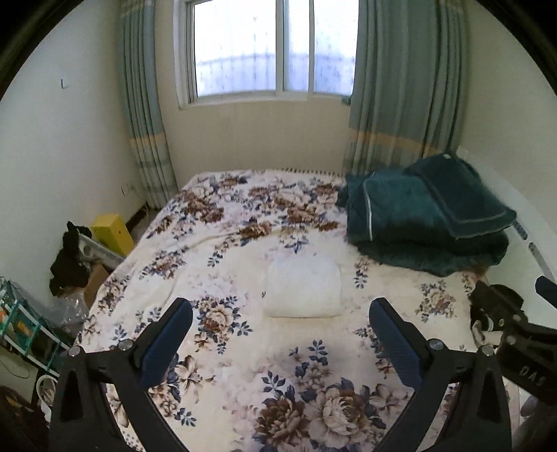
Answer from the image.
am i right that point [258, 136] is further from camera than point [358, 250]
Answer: yes
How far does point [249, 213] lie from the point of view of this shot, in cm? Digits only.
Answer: 96.9
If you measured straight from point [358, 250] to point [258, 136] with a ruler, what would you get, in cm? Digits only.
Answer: 104.3
